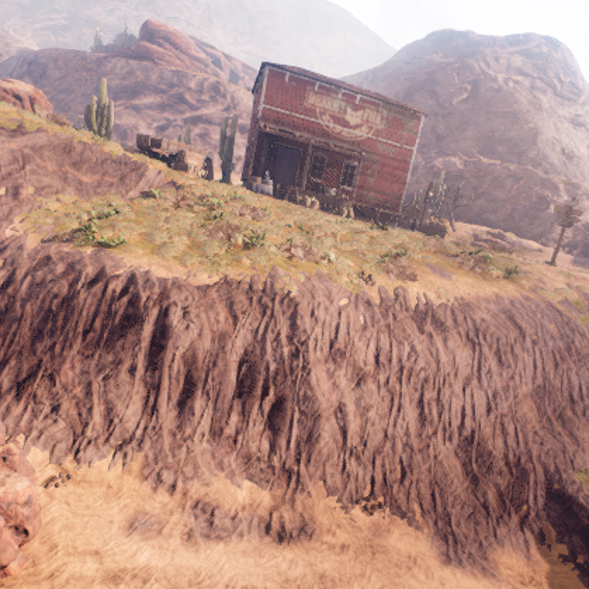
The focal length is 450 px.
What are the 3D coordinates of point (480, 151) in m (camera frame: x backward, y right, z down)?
(-51.76, 21.44, -16.24)

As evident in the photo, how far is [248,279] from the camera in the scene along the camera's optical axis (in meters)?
14.2

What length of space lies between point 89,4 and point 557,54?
77.2 metres

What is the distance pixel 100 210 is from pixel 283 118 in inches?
552

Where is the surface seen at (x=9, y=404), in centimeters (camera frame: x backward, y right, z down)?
(-1197, -722, 286)

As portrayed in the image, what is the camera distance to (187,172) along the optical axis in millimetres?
23023

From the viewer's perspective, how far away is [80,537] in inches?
355

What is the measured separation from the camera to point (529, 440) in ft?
41.1

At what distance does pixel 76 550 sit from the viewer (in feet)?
28.5

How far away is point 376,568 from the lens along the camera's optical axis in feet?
30.5

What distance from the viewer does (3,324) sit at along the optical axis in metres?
13.2

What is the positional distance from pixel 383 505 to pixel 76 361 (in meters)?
8.94

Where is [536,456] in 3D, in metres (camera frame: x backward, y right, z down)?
(-12.19, 7.10, 4.74)

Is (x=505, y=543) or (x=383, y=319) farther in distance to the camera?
(x=383, y=319)

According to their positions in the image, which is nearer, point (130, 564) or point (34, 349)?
point (130, 564)

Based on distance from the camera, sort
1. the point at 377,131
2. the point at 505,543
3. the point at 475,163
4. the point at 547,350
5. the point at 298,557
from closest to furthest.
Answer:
the point at 298,557 < the point at 505,543 < the point at 547,350 < the point at 377,131 < the point at 475,163

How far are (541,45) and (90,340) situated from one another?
7626 cm

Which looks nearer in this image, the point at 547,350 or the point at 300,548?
the point at 300,548

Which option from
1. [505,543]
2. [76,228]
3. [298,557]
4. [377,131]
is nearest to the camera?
[298,557]

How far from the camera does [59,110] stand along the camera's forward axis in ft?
189

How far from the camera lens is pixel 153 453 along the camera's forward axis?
11558 millimetres

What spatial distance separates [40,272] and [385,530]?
39.5 ft

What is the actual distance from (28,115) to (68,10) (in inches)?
3264
